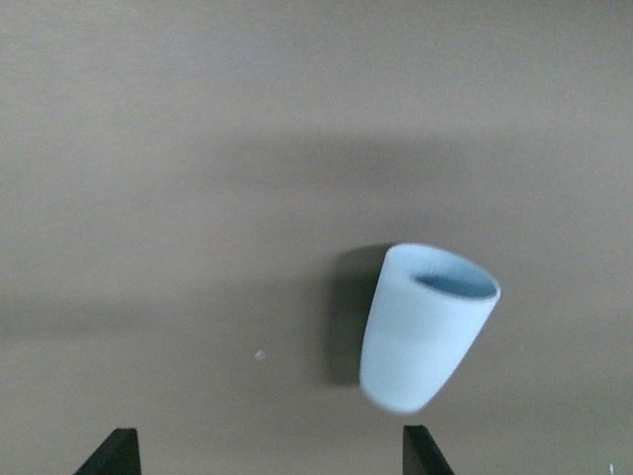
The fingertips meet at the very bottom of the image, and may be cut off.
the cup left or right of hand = Right
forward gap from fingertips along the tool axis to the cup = 124 millimetres
